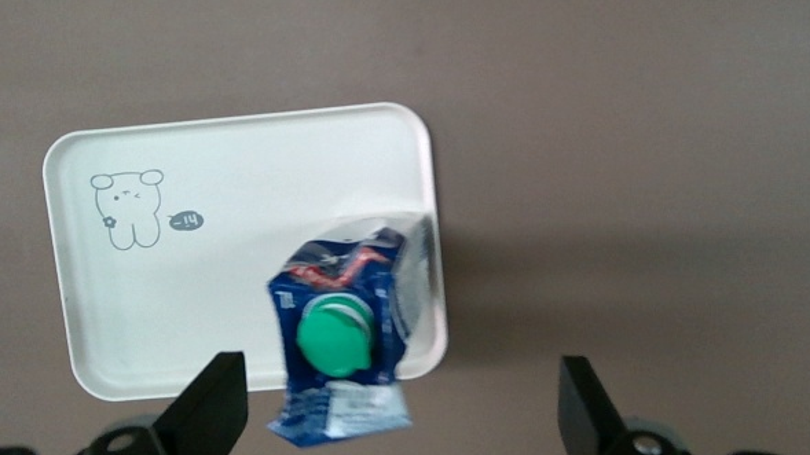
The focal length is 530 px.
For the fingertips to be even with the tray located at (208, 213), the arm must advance 26.3cm.
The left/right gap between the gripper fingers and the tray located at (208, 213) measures 17.4cm left.
